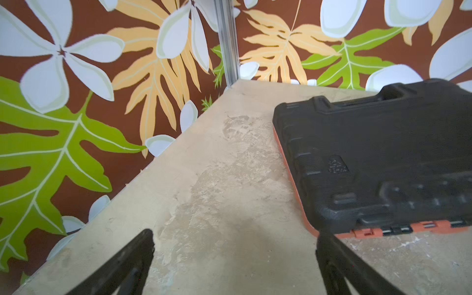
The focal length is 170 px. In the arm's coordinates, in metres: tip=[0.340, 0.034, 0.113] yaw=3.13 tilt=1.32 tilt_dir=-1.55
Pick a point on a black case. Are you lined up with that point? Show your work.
Black case: at (378, 158)
Spot straight below the gripper: (249, 286)
Offset right in the image: about 0.148 m
Offset up in the image: about 0.084 m
Image right, in the arm's axes = (cos(yaw), sin(yaw)) = (cos(3.13), sin(3.13)) = (-1.000, 0.012)
Image up, in the arm's axes = (-sin(yaw), cos(yaw)) = (-0.012, -1.000)
Move = offset right * image right + offset up * image up = 0.148 * (-1.000, 0.012) + 0.084 * (-0.012, -1.000) = (-0.149, -0.082) m
Goal = tip + move = (0.340, 0.034) + (-0.149, -0.082) = (0.191, -0.048) m
Distance to move = sqrt((-0.149)^2 + (-0.082)^2) = 0.170 m
Lined up (within 0.02 m)? 0.170 >= 0.02, so no
